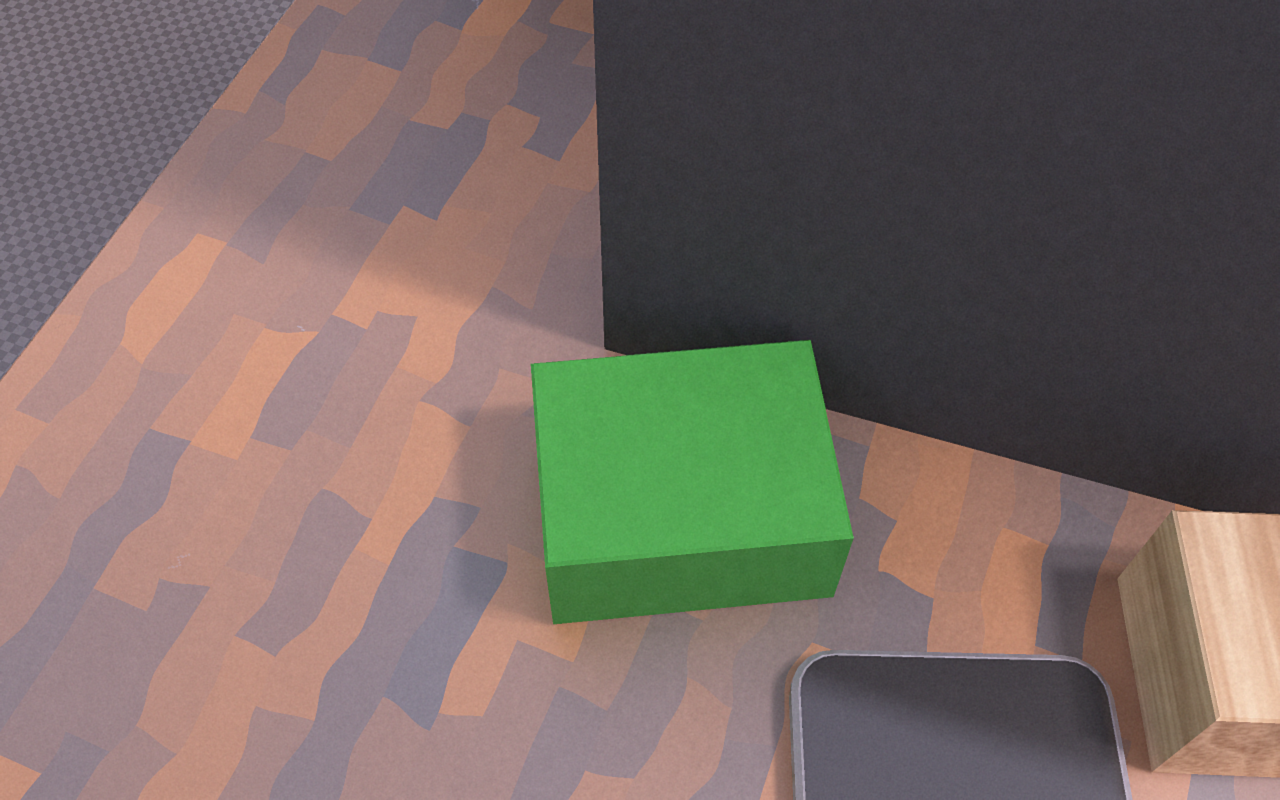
Q1. Say which is nearer to the lens: the spot at (x=819, y=530) or the spot at (x=341, y=428).
A1. Pretty sure it's the spot at (x=819, y=530).

Q2. In the actual world, the spot at (x=887, y=701) is how far from the box at (x=687, y=482), in metres? No need to be exact.
A2. About 0.07 metres, straight-line.

Q3. How far does the spot at (x=341, y=428) sit from the spot at (x=819, y=530), in metres? No need to be exact.
A3. About 0.14 metres.

Q4. What's the z-distance of the box at (x=687, y=482) from the camera, in metres? No need to be exact.
A4. Estimated at 0.29 metres.

Q5. What is the Euclidean distance between the spot at (x=130, y=567) and the spot at (x=801, y=568), in metres? No need to be exact.
A5. The distance is about 0.17 metres.

Q6. Is distance camera to the spot at (x=930, y=468) smaller than 0.2 metres? Write 1 for yes and 0 for no.
A6. 0

Q7. what is distance between the spot at (x=930, y=468) and the spot at (x=731, y=542)
(Unit: metres) No need to be exact.
A7. approx 0.08 metres

Q8. From this vantage point, how far off is the spot at (x=130, y=567), in metres? No need to be exact.
A8. 0.32 metres, roughly.

